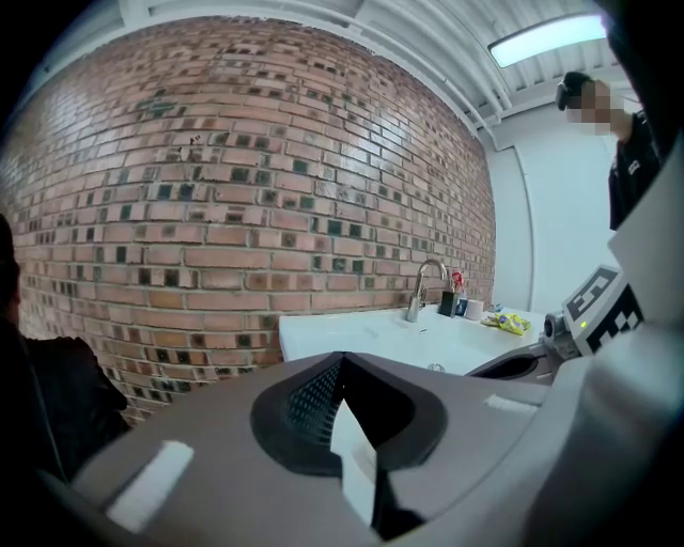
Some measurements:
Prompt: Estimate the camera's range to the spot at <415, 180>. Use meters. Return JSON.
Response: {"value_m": 0.664}

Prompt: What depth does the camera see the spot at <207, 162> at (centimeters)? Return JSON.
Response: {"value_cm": 33.0}

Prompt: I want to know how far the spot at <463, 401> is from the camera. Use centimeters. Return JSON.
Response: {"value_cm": 4.1}

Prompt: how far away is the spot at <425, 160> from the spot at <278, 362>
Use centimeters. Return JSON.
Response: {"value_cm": 113.0}

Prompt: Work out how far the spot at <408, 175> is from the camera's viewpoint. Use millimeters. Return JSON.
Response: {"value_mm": 644}

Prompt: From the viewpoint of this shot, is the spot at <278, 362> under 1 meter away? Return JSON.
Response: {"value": true}

